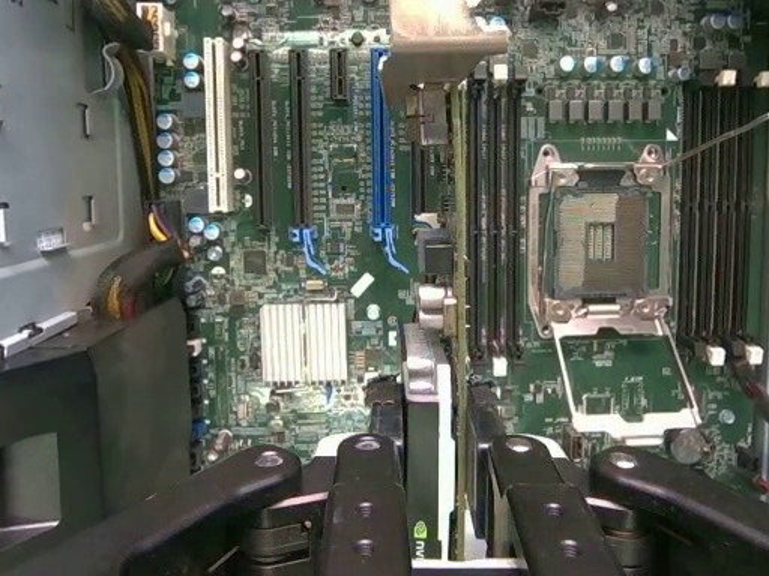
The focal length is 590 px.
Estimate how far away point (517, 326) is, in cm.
31.3
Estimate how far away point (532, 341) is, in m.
0.316
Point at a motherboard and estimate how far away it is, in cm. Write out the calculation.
Pixel: (317, 209)
Edges: (162, 188), (761, 207)
Apparent size = sqrt((761 - 162)^2 + (207 - 188)^2) = 599 px
True size: about 31.6 cm
Distance = focal length * true size / apparent size = 590 * 31.6 / 599 = 31.1 cm
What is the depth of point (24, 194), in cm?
20.1
